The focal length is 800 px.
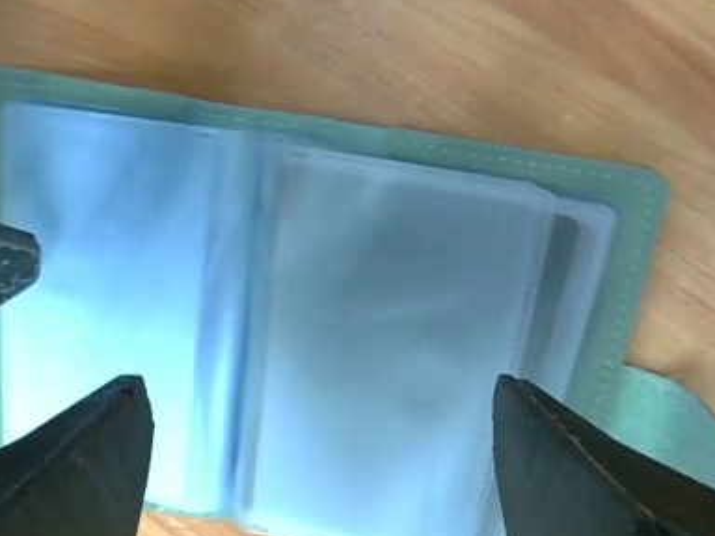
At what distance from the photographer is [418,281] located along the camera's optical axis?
172mm

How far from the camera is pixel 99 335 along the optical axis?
0.191m

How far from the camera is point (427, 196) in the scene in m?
0.165

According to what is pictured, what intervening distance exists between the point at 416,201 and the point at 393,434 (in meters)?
0.054

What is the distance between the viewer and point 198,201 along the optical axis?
6.97 inches

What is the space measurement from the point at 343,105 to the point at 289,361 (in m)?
0.059

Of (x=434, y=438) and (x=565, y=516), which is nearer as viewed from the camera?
(x=565, y=516)

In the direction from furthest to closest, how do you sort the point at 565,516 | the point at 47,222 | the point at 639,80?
the point at 47,222 > the point at 639,80 > the point at 565,516

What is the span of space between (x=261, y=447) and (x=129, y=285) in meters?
0.050

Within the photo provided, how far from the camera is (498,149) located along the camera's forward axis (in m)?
0.168

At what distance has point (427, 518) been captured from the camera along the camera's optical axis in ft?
0.610

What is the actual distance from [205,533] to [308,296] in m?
0.077

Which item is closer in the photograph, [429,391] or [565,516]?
[565,516]

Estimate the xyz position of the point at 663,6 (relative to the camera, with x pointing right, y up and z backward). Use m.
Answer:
(0.059, 0.050, -0.159)

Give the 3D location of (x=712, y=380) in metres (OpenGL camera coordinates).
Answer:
(0.076, -0.024, -0.174)

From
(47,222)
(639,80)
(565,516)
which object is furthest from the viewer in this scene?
(47,222)

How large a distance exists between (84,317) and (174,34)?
2.75 inches

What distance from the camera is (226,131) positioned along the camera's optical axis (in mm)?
175

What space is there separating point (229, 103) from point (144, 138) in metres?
0.021

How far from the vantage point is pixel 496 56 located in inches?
6.55

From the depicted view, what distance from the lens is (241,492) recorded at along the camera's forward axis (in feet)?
0.631

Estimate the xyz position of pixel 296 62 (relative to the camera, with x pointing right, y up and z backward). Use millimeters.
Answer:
(-13, 44, -174)

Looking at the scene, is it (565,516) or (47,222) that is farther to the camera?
(47,222)
